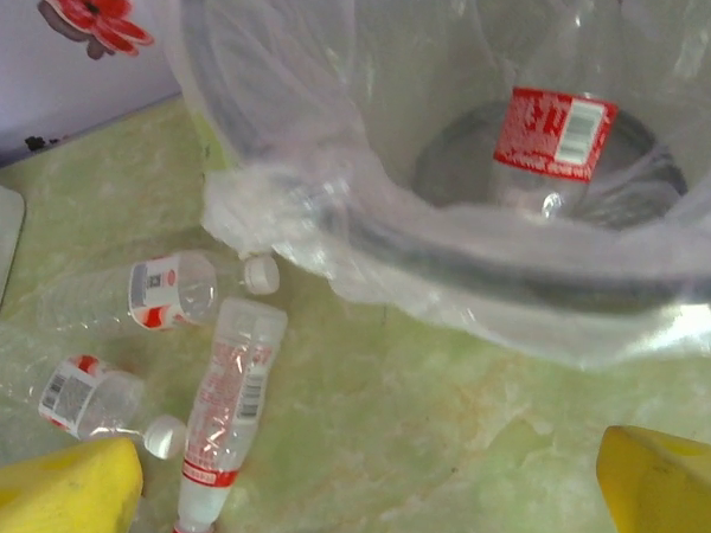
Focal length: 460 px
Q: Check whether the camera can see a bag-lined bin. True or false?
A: true
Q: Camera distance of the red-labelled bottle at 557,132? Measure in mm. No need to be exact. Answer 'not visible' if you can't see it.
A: about 242 mm
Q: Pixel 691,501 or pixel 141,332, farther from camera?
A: pixel 141,332
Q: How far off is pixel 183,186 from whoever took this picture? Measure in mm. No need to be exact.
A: about 489 mm
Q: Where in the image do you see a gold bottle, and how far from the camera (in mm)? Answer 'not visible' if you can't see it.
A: not visible
